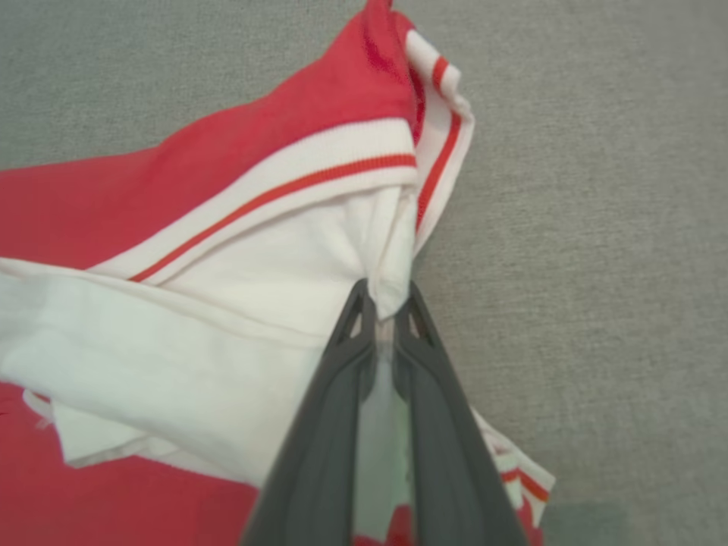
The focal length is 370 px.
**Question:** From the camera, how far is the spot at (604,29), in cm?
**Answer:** Roughly 17.1cm.

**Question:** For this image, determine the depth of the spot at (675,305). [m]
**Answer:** Roughly 0.133m.

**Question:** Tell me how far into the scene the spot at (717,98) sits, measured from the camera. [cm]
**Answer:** Roughly 15.5cm.

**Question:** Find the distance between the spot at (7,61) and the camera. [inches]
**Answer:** Roughly 8.4in.

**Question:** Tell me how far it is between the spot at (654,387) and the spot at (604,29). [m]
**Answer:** Roughly 0.168m.

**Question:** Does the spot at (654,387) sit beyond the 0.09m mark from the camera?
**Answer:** Yes.

